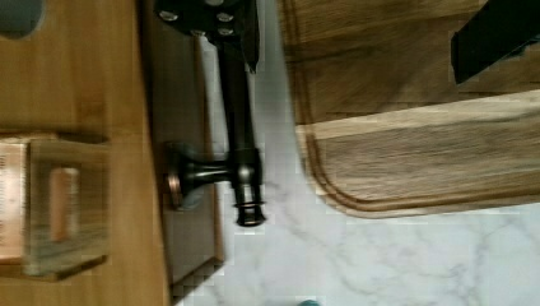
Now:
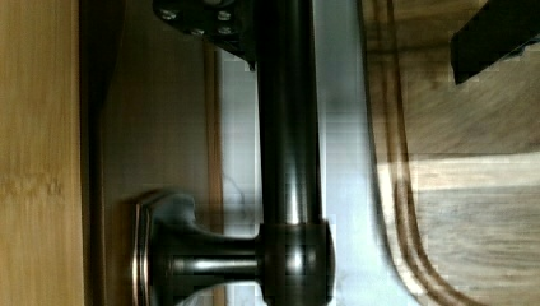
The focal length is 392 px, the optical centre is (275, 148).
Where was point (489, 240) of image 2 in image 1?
[357, 163]
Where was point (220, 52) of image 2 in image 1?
[203, 68]
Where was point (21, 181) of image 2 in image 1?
[123, 130]
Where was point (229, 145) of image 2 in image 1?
[212, 123]
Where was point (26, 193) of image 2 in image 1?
[125, 135]
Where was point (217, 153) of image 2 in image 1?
[205, 128]
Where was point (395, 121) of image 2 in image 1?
[304, 101]
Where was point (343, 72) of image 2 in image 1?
[275, 75]
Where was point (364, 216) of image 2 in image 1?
[293, 157]
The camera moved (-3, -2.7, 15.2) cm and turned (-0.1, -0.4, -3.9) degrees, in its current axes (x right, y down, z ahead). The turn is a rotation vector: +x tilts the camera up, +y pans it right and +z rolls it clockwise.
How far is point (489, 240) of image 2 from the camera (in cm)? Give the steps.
Match in image 1: (357, 163)
Lens distortion: small
Corrected for the turn = (357, 163) rotated by (0.1, 0.4, 3.9) degrees = (359, 168)
Shift in x = 359 - 489 = -130 px
Pixels from centre = 359 - 275 = 84 px
Depth = (focal length × move right - pixels from centre × move ahead) / shift = (392 × (-3) - 84 × 15.2) / (-130) = (-1176 - 1276.8) / (-130) = -2452.8 / (-130) = 18.9 cm
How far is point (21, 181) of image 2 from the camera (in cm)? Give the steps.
Match in image 1: (123, 130)
Lens distortion: small
Corrected for the turn = (123, 130) rotated by (0.1, 0.4, 3.9) degrees = (128, 119)
Shift in x = 128 - 21 = 107 px
Pixels from centre = 128 - 275 = -147 px
Depth = (focal length × move right - pixels from centre × move ahead) / shift = (392 × (-3) - (-147) × 15.2) / 107 = (-1176 - (-2234.4)) / 107 = 1058.4 / 107 = 9.9 cm
